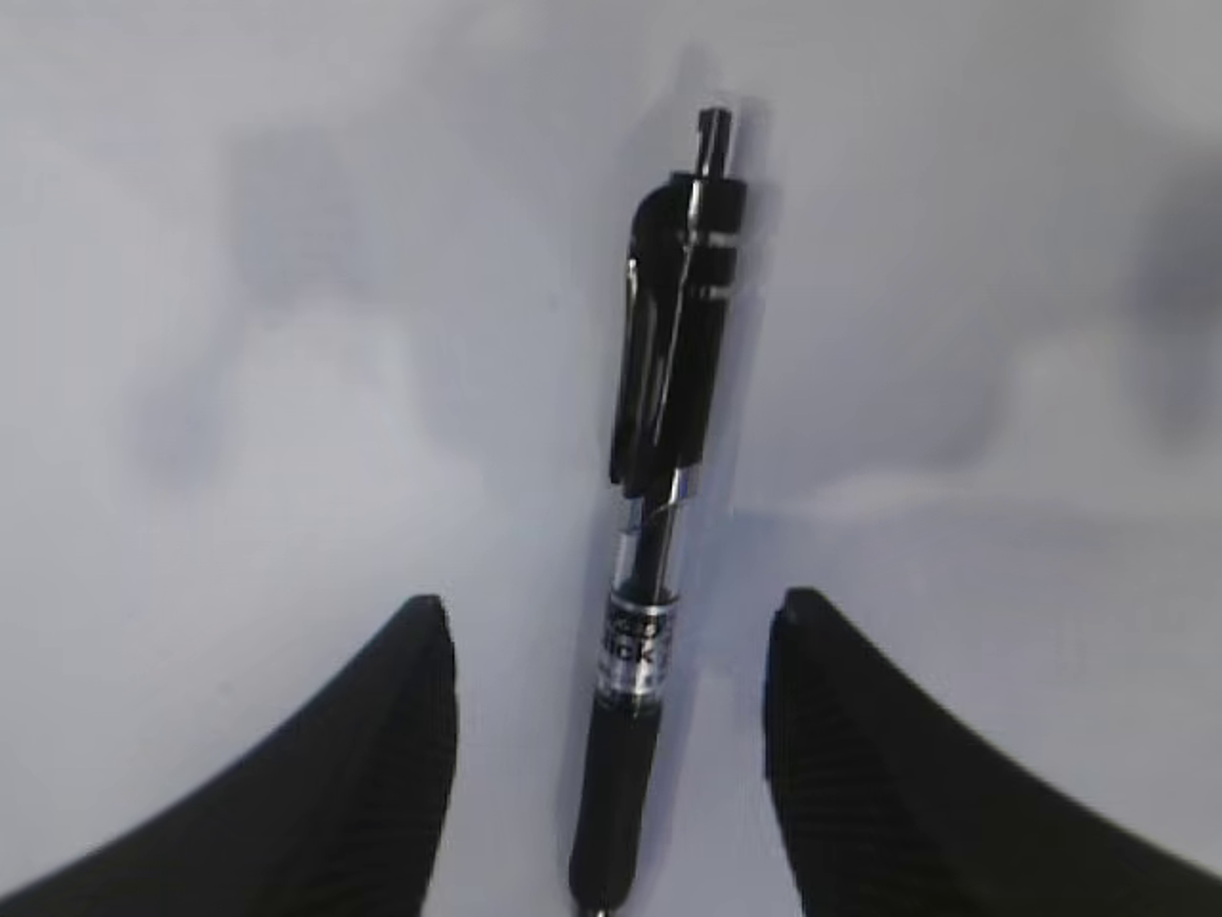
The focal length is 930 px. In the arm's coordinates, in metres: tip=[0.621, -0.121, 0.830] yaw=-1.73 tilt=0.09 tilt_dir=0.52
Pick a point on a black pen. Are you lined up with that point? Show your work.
Black pen: pixel (659, 495)
Where the gripper would land: (612, 520)
Offset right in the image ≈ 0.007 m
Offset up in the image ≈ 0.005 m
Image right, in the arm's axes = (cos(yaw), sin(yaw)) = (cos(-1.73), sin(-1.73)) = (-0.159, -0.987)
Image up, in the arm's axes = (-sin(yaw), cos(yaw)) = (0.987, -0.159)
Move = offset right × image right + offset up × image up = 0.007 × (-0.159, -0.987) + 0.005 × (0.987, -0.159) = (0.004, -0.008) m
Target = tip + move = (0.621, -0.121) + (0.004, -0.008) = (0.625, -0.129) m
Length of the move = √(0.004² + (-0.008)²) = 0.009 m
Lined up (within 0.02 m)? 0.009 < 0.02, so yes
